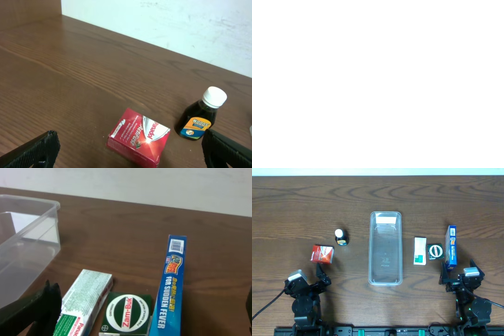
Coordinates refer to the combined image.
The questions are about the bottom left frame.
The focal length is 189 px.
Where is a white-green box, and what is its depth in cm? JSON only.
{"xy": [83, 305], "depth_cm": 24.9}
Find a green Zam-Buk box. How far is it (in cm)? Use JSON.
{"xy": [127, 312], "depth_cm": 24.7}
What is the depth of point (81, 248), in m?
0.395
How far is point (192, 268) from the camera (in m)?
0.375
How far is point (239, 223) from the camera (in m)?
0.570
